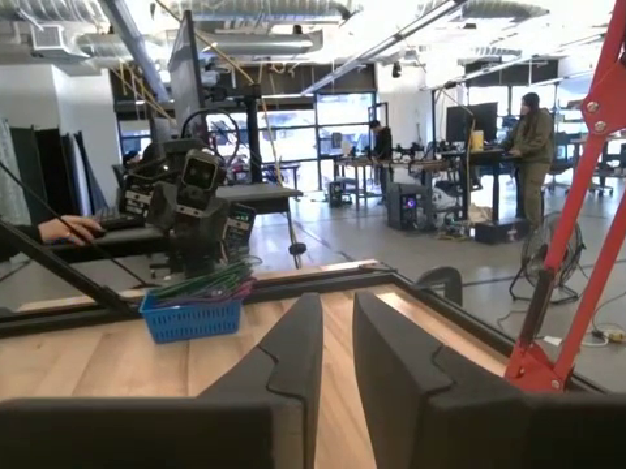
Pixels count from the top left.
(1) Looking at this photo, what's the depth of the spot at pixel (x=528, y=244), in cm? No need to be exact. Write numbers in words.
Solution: three hundred ten centimetres
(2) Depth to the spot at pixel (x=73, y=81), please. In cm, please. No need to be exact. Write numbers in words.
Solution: five hundred forty centimetres
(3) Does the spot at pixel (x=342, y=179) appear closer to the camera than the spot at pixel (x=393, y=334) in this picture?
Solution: no
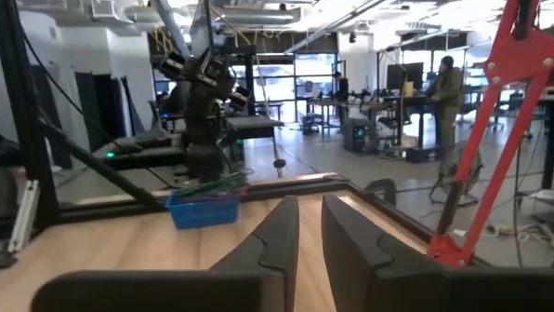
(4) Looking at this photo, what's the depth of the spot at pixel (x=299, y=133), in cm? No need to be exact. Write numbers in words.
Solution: six hundred fifteen centimetres
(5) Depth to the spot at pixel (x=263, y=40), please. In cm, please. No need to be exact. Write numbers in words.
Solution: five hundred sixty-four centimetres
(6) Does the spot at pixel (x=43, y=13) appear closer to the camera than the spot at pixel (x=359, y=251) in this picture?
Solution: no
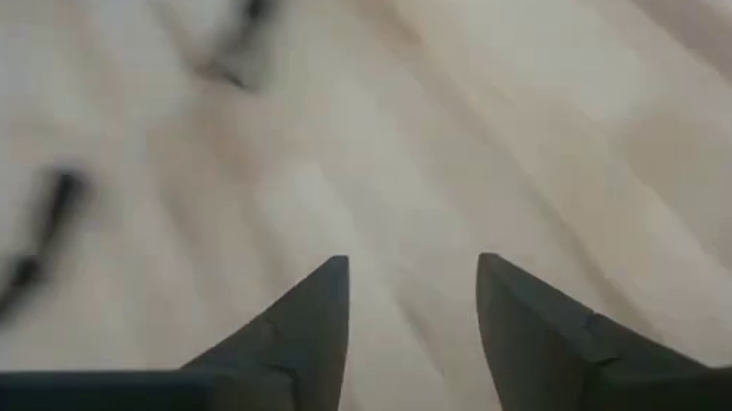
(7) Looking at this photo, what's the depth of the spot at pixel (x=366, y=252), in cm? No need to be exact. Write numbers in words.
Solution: twenty-five centimetres
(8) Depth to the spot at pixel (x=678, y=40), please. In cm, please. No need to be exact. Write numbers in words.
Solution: twenty-five centimetres
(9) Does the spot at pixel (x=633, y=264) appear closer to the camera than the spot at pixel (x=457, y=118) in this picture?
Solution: yes
